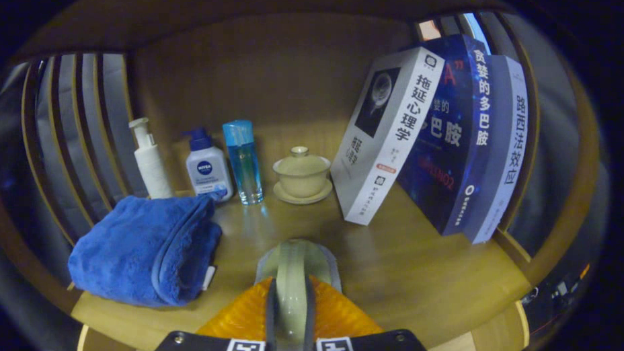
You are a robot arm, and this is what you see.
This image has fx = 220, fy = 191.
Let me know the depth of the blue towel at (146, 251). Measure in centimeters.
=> 14.1
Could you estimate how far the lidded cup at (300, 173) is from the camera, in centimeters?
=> 28.7
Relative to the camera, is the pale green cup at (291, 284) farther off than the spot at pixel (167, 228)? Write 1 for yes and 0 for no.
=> 0
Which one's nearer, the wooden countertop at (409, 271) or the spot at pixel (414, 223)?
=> wooden countertop at (409, 271)
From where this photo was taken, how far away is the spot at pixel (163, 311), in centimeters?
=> 13.2
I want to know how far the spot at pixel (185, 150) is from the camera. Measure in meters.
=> 0.354
